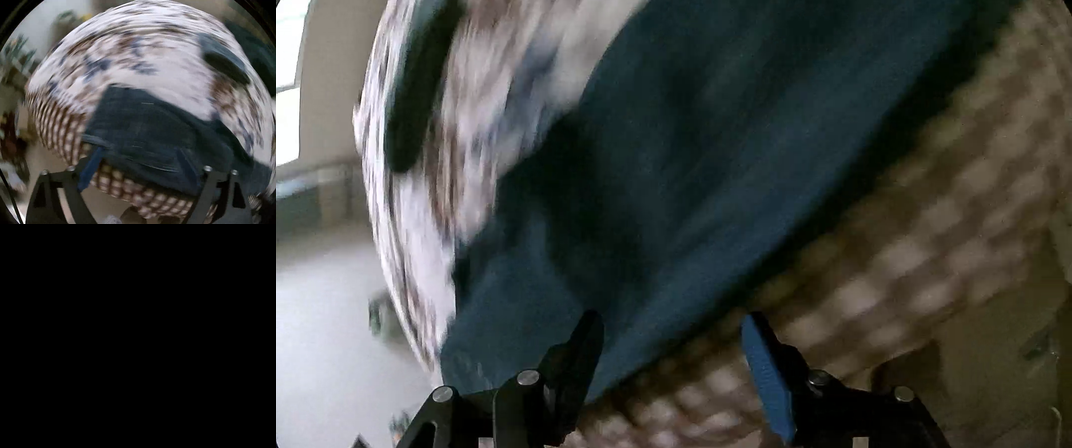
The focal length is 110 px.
* **camera-to-pixel (167, 196) distance:** 21.5cm
* **distance the blurred jeans at (155, 130) to pixel (147, 52):** 31.0cm
* **nearer the camera, the blurred jeans at (155, 130) or the floral blanket at (155, 60):** the blurred jeans
* **depth at pixel (147, 52):** 36.4cm
* **the floral blanket at (155, 60) to pixel (101, 38) dist:** 31.6cm
* **depth at pixel (158, 67):** 33.9cm
* **sensor-to-pixel (140, 162) distance:** 22.6cm
